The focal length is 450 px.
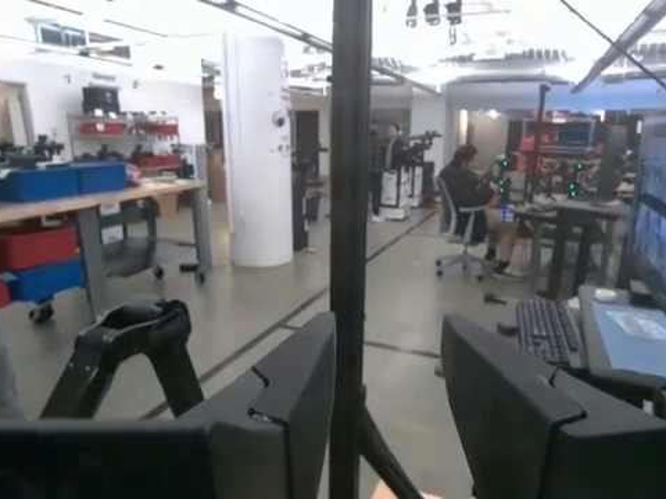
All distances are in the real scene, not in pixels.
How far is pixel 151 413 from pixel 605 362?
2253 millimetres

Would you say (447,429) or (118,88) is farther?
(118,88)

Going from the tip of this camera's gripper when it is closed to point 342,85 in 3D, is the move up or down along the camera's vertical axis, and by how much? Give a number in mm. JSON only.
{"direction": "up", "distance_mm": 198}

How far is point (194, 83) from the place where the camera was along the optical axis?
5.34 m

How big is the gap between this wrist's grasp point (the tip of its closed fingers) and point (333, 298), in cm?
44.9

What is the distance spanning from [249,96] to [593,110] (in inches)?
139.80

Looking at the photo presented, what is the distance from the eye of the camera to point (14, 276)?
2793 mm

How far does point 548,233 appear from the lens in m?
3.97

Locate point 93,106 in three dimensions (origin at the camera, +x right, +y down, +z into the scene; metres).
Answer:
(-2.554, -1.533, 4.849)

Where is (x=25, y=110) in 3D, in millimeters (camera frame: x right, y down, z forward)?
(-3262, -1480, 4831)

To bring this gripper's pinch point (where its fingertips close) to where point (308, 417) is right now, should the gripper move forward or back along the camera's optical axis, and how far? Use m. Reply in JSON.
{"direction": "back", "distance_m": 0.038}

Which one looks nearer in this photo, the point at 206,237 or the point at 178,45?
the point at 206,237

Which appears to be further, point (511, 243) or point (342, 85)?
point (511, 243)

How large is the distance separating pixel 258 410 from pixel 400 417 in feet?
8.42

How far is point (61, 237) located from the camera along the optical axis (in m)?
3.00

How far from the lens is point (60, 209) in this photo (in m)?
2.78

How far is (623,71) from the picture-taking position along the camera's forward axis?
14.213 ft

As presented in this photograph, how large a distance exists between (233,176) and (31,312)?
2244mm

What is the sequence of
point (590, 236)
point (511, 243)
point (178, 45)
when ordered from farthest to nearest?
1. point (178, 45)
2. point (511, 243)
3. point (590, 236)

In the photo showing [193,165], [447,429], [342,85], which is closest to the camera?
[342,85]

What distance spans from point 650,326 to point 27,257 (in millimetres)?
3206

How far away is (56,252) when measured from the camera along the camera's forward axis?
2.98m

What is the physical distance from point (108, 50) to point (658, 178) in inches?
219.21

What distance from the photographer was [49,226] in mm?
3030

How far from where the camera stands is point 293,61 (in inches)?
200.30

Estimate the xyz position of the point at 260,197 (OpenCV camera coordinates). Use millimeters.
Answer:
(-776, -556, 4841)

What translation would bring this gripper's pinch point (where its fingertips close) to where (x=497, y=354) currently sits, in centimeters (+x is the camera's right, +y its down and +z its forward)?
(1.6, 0.0, -2.9)
